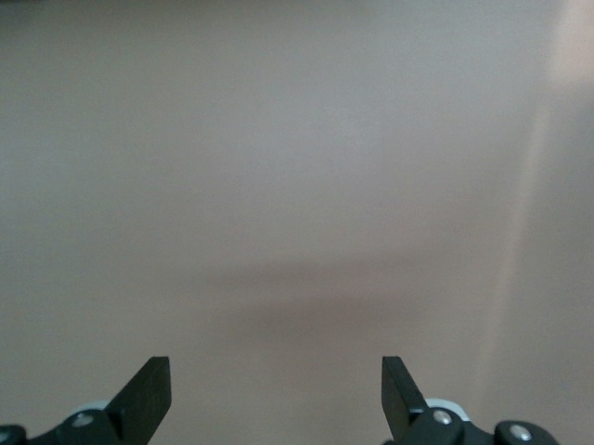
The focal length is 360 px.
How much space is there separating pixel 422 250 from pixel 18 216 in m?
0.673

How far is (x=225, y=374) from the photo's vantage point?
0.615 metres

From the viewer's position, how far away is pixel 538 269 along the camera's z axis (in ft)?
1.893

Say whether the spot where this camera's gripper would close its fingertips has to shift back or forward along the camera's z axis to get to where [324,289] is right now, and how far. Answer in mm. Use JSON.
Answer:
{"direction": "forward", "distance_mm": 429}

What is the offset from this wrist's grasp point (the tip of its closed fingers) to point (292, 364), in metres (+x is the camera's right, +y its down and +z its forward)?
(-0.002, 0.173, 0.444)

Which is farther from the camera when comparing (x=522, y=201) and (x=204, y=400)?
(x=204, y=400)

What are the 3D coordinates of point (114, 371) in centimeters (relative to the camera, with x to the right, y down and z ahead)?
(-32.3, 25.2, 62.1)

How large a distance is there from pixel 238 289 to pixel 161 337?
15.9cm

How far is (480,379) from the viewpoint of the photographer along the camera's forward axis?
1.968 feet

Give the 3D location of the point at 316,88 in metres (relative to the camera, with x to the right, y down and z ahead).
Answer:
(0.027, -0.215, 0.559)

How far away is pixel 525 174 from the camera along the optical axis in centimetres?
56.2

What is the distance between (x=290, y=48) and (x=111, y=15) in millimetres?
286

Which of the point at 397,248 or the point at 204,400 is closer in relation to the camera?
the point at 397,248

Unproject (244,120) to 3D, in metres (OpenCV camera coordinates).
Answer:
(-0.088, -0.169, 0.568)

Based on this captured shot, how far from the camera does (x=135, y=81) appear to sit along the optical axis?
0.567m

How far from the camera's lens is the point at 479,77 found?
1.801 ft

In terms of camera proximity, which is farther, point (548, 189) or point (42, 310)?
point (42, 310)

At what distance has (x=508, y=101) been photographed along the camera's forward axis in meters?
0.551

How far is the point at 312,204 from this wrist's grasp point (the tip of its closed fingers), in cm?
42.7

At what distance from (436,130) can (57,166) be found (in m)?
0.616

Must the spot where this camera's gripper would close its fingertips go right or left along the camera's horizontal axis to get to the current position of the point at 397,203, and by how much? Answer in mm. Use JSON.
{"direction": "right", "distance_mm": 166}

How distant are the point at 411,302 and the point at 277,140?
13.48 inches

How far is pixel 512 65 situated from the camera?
545mm

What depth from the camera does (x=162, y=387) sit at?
144mm

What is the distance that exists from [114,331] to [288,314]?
0.988 ft
